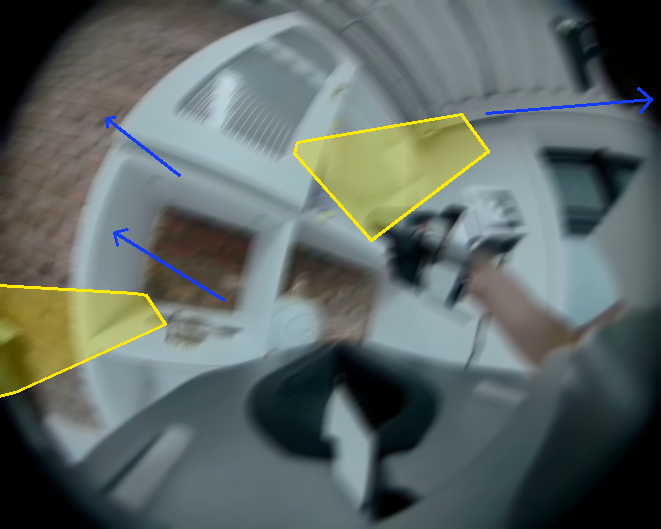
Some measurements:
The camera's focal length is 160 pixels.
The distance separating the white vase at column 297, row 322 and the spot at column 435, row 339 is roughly 87.8 centimetres.
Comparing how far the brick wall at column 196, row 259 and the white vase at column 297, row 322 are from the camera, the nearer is the white vase.
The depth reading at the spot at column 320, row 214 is 29.4 centimetres.
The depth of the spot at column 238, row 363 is 18.9 centimetres.
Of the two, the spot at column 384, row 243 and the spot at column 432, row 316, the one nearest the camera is the spot at column 384, row 243.
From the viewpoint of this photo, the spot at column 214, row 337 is 22.6 centimetres away.
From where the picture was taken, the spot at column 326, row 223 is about 29.4 centimetres away.
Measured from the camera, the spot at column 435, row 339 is 75.6 centimetres away.
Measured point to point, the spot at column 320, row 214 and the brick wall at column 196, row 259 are 38.7 centimetres apart.
